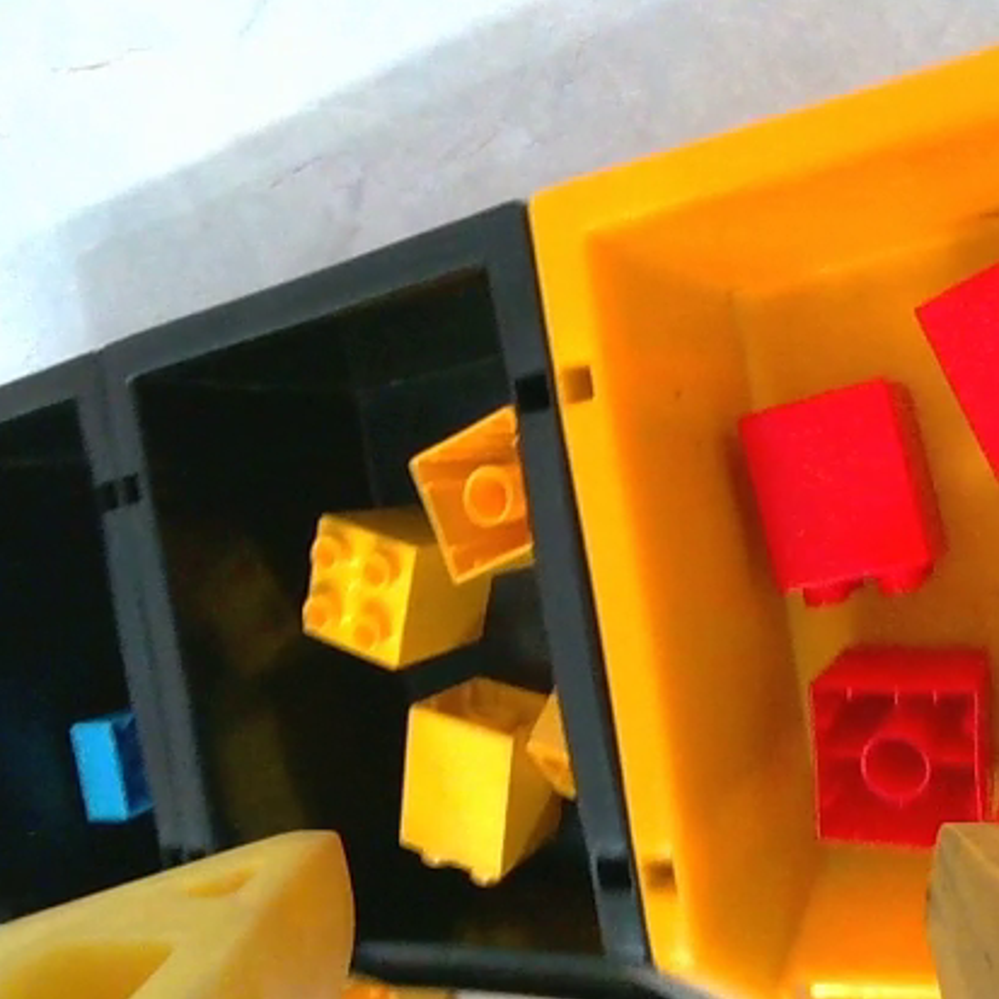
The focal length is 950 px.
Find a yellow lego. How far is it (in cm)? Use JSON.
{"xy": [385, 603], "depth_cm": 23.7}
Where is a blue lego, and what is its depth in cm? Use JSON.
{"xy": [107, 751], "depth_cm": 30.4}
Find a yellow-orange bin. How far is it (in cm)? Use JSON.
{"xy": [741, 272], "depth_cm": 20.8}
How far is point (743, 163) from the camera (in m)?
0.15
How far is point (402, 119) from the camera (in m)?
0.27
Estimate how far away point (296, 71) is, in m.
0.29
